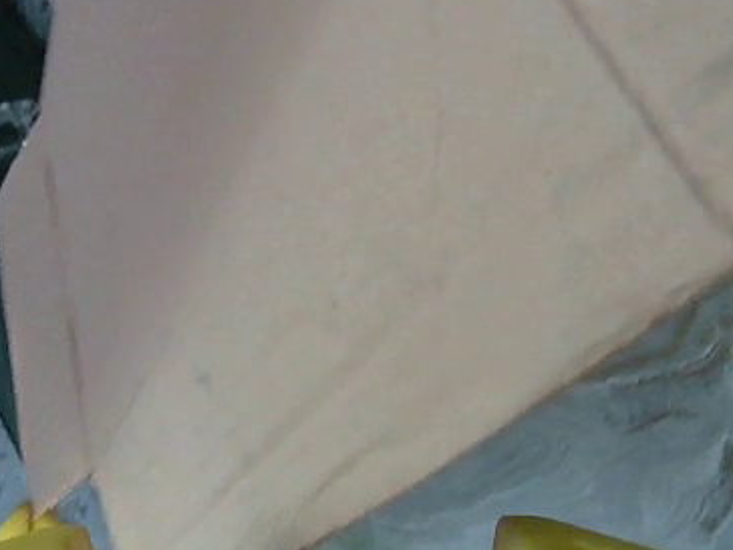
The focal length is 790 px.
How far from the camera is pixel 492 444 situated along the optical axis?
0.206m

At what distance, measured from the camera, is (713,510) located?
0.516ft

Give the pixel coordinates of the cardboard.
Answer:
[405,123]

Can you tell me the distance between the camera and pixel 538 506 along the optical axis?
19.9cm

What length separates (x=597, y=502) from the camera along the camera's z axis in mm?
182

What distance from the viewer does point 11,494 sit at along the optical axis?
29.99 inches

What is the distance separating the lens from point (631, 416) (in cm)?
16.5

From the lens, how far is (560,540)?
86 millimetres
